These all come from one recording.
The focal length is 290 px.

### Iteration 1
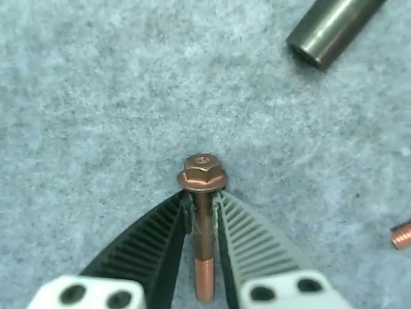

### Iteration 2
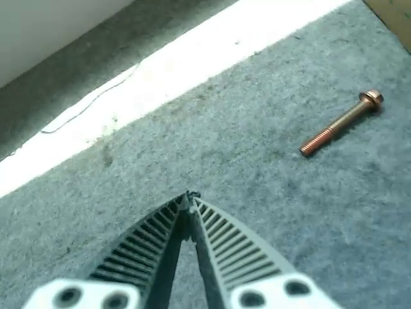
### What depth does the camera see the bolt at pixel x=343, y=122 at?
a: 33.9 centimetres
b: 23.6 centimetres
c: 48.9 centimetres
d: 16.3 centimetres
b

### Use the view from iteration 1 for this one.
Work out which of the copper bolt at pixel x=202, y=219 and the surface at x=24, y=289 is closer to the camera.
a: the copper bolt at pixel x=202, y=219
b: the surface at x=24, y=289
a

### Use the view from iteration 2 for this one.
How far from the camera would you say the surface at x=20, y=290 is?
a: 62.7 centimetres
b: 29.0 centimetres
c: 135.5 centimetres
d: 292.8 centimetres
b

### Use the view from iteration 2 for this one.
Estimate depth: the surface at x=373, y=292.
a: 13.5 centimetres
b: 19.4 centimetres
b

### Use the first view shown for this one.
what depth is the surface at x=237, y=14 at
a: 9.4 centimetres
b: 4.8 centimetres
a

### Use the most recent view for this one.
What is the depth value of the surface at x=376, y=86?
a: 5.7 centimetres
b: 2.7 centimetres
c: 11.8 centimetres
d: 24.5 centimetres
d

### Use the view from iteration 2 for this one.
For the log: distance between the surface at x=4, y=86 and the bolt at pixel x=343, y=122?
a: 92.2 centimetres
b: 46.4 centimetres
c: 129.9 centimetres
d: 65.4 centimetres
b

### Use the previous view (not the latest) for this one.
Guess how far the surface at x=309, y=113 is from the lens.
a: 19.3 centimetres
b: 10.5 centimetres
b

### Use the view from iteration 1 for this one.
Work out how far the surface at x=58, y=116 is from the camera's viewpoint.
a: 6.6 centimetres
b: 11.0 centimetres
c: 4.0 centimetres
b

